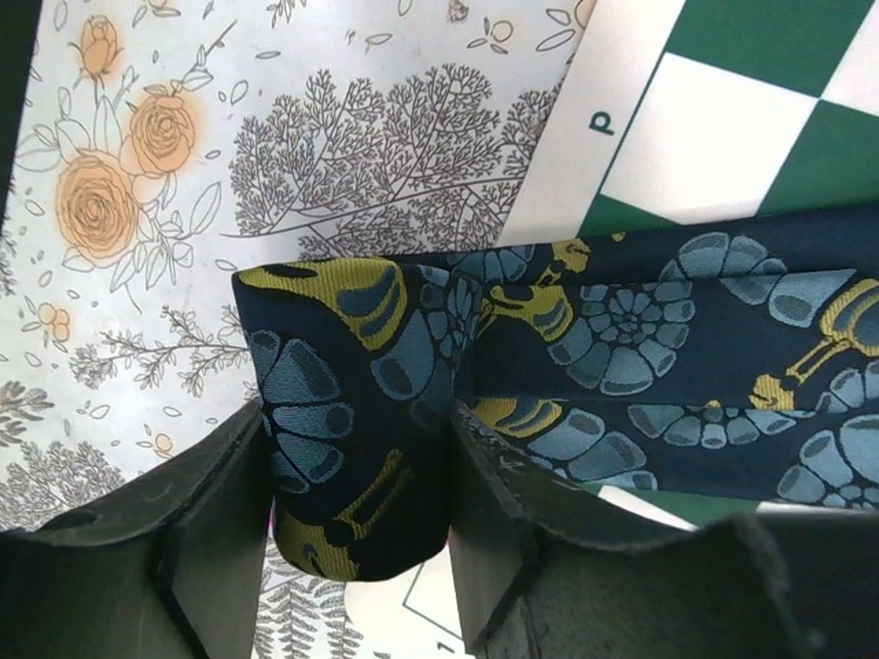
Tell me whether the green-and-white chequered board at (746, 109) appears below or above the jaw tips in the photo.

above

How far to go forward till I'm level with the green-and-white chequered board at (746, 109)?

about 0.054 meters

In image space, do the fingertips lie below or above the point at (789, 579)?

above

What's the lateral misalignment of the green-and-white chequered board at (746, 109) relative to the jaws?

right 0.096 meters

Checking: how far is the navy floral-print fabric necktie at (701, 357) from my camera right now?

about 0.147 meters

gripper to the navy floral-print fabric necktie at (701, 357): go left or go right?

right

